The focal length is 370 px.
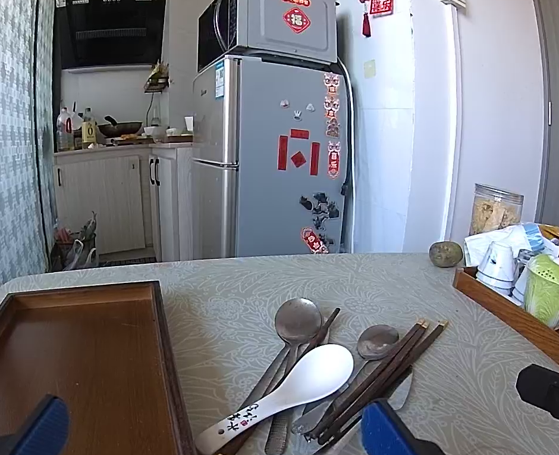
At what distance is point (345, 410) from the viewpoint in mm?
215

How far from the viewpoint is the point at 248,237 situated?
1.039 metres

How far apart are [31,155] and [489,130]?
184.3 cm

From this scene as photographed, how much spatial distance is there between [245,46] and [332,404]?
92.7cm

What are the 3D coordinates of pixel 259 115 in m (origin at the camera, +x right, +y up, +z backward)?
(-0.045, 0.309, -0.973)

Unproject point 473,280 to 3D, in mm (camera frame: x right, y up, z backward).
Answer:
(280, -61, -467)

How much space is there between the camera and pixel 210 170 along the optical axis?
1.070 metres

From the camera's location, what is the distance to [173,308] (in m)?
0.378

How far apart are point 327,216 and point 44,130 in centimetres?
162.7

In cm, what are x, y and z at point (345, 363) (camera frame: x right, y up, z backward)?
(5.1, -9.7, -25.3)

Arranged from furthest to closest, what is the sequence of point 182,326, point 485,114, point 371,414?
point 485,114 → point 182,326 → point 371,414

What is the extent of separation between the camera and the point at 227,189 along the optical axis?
0.986 m

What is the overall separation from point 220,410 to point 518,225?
0.546m

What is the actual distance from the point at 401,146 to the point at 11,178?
129.2 cm

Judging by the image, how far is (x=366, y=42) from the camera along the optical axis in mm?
1033

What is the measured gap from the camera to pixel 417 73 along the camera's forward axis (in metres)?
0.887

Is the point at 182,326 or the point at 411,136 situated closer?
the point at 182,326

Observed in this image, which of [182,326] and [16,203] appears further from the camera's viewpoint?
[16,203]

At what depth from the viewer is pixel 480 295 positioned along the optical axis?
0.449 metres

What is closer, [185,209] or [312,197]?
[312,197]

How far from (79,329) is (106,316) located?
3.3 cm

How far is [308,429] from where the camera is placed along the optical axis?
198 mm

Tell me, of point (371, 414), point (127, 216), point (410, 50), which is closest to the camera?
point (371, 414)
